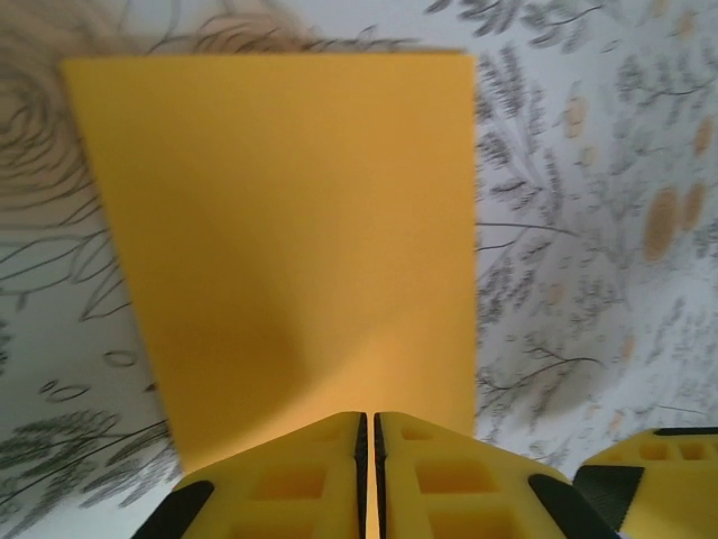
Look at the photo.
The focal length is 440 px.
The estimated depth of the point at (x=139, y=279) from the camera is 8.4 cm.
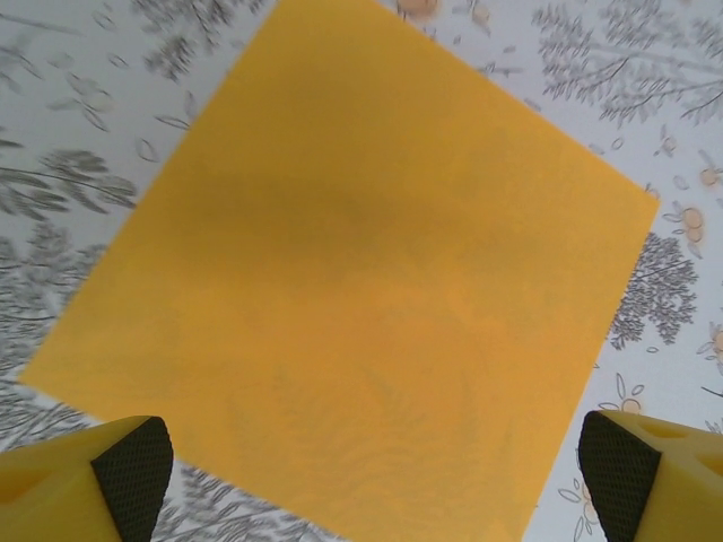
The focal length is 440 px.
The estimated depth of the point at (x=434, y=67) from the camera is 18.2 cm.
